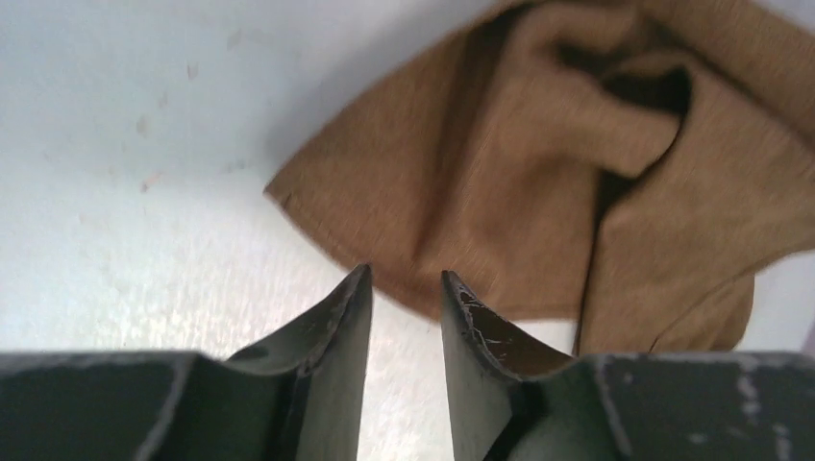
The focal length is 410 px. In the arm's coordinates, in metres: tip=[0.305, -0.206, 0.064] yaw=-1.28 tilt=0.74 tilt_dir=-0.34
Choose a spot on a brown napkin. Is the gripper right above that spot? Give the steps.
Brown napkin: at (654, 184)
Spot straight below the gripper: (351, 239)
Offset right in the image: about 0.172 m
Offset up in the image: about 0.015 m
Image right, in the arm's axes = (cos(yaw), sin(yaw)) = (cos(-1.28), sin(-1.28)) = (0.287, -0.958)
Image up, in the arm's axes = (-sin(yaw), cos(yaw)) = (0.958, 0.287)
Move = offset right * image right + offset up * image up = 0.172 * (0.287, -0.958) + 0.015 * (0.958, 0.287) = (0.064, -0.160) m
Goal = tip + move = (0.305, -0.206) + (0.064, -0.160) = (0.369, -0.366) m
Length of the move = sqrt(0.064^2 + (-0.160)^2) = 0.172 m
Lined up (within 0.02 m)? 0.172 >= 0.02, so no
